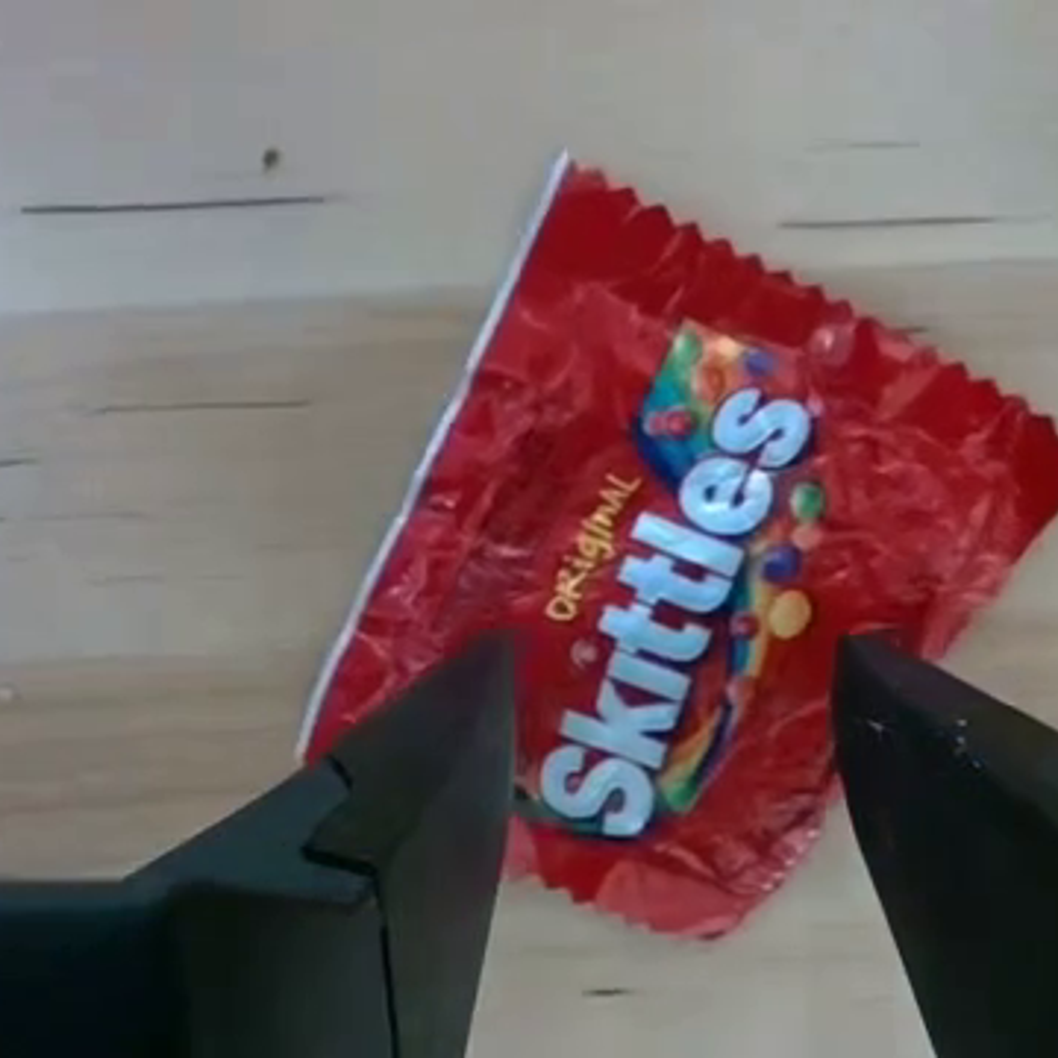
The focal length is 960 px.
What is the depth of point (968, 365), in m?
0.111
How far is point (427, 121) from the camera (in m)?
0.106
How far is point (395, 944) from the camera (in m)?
0.059
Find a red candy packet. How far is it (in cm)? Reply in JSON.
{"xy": [674, 618], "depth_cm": 11.4}
